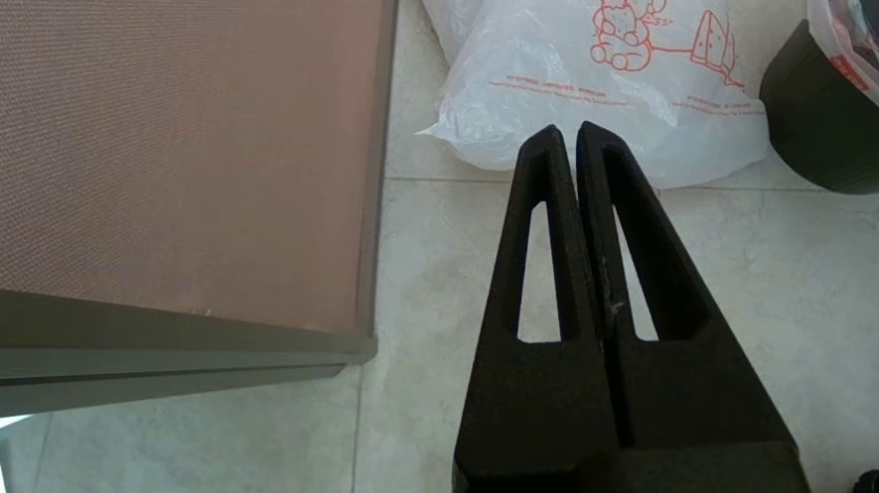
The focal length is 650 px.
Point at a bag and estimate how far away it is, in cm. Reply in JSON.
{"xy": [577, 14], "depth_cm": 62.8}
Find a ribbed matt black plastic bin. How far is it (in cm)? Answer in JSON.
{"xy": [841, 143], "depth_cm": 60.5}
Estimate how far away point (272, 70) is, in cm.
38.4
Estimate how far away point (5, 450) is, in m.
0.626
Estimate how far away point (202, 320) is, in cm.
29.4
